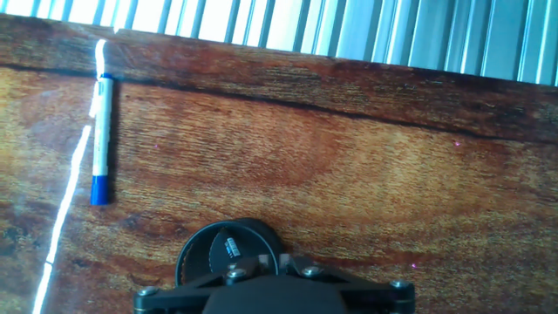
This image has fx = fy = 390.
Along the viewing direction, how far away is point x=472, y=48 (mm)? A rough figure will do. about 430 millimetres
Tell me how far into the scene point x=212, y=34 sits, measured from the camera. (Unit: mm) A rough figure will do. about 455 millimetres
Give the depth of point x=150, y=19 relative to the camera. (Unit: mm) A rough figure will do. about 462 millimetres
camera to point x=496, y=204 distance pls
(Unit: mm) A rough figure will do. about 411 millimetres
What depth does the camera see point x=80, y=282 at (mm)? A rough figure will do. about 435 millimetres
